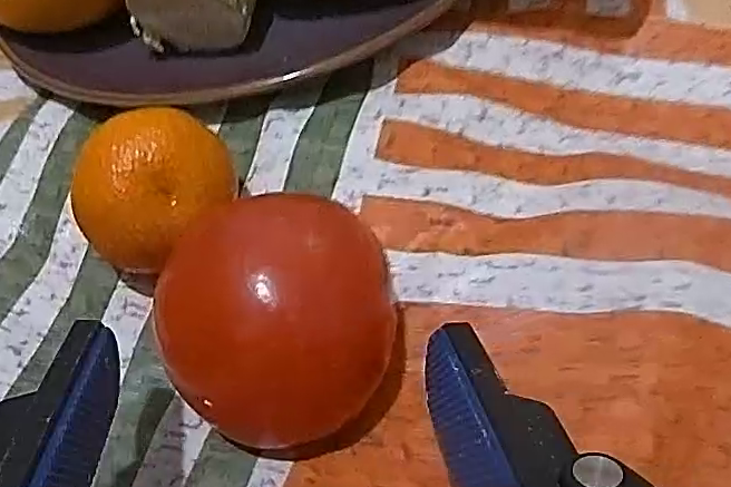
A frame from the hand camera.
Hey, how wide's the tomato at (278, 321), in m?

around 0.042m

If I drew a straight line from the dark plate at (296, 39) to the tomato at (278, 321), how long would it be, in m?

around 0.102m

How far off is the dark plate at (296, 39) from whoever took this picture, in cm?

around 19.1cm

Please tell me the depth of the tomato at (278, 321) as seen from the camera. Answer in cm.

around 10.9cm

